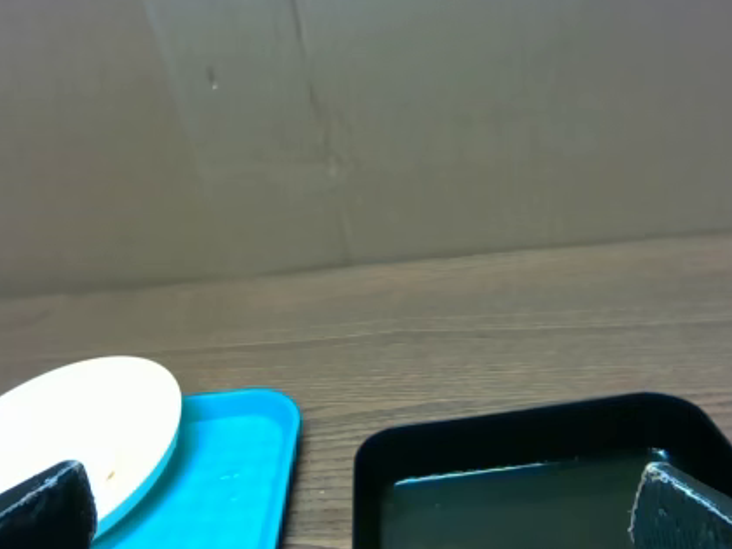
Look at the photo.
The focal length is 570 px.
What depth does the camera see the spot at pixel 162,40 at?
(A) 0.580 metres
(B) 1.078 metres
=> A
What depth does the camera see the spot at pixel 495,84 at?
(A) 0.144 metres
(B) 0.552 metres
(C) 1.083 metres
(D) 0.282 metres
=> B
What depth does the camera see the spot at pixel 185,93 at?
(A) 0.601 metres
(B) 0.298 metres
=> A
What depth does the camera see the spot at pixel 297,502 at?
(A) 0.224 metres
(B) 0.342 metres
(C) 0.801 metres
(D) 0.523 metres
=> B
What depth does the camera see the spot at pixel 649,309 at?
(A) 1.609 metres
(B) 0.471 metres
(C) 0.871 metres
(D) 0.255 metres
=> B
What depth does the camera see the spot at pixel 462,6 at?
(A) 0.248 metres
(B) 0.526 metres
=> B
Tell me the distance from the camera to the spot at pixel 628,143.
(A) 0.257 metres
(B) 0.118 metres
(C) 0.558 metres
(D) 1.211 metres
=> C
